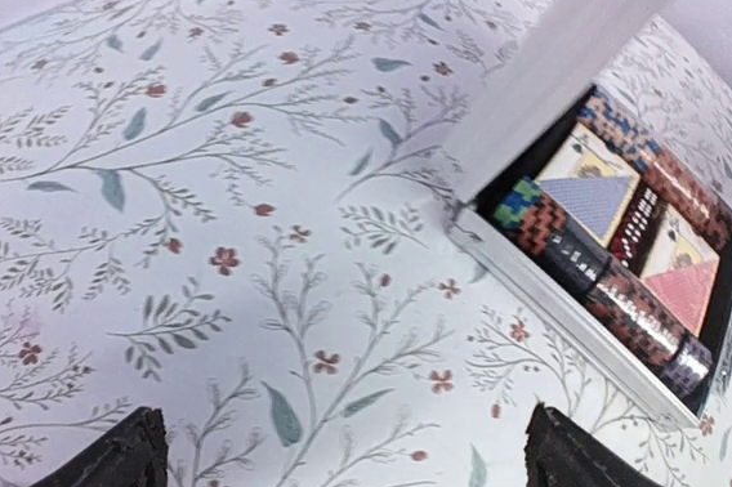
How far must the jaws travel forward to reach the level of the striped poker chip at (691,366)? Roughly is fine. 7 cm
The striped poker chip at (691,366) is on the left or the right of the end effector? right
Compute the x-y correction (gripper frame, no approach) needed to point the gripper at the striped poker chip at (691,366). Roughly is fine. right by 20 cm; down by 8 cm
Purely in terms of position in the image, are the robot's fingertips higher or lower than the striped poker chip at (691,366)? lower
